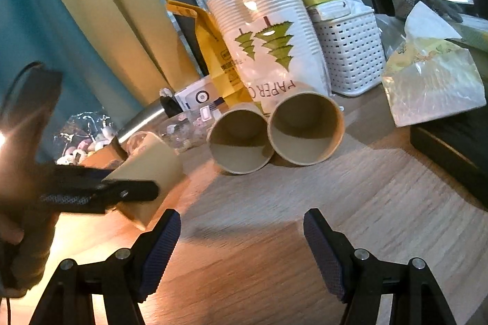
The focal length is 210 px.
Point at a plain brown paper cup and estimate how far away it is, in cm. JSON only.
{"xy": [240, 147], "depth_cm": 26.6}
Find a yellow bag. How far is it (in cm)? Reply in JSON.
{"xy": [221, 66], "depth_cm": 36.4}
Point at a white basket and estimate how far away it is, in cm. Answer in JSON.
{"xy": [349, 41], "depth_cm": 22.1}
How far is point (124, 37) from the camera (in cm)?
37.4
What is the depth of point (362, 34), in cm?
21.9
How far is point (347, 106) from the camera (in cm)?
25.5
